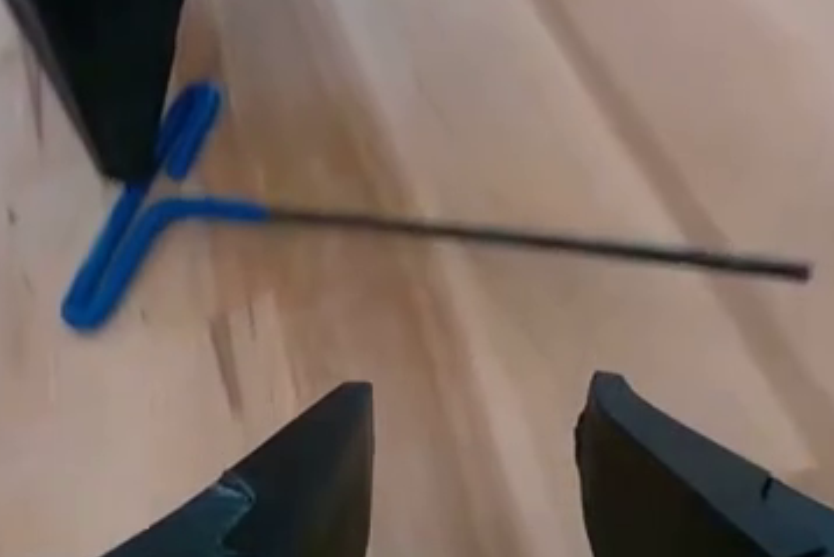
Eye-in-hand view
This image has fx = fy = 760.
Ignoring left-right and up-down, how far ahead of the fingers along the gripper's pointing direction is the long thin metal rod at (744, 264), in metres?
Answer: ~0.044 metres
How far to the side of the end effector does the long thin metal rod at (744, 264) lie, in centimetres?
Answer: 5.4 centimetres to the right
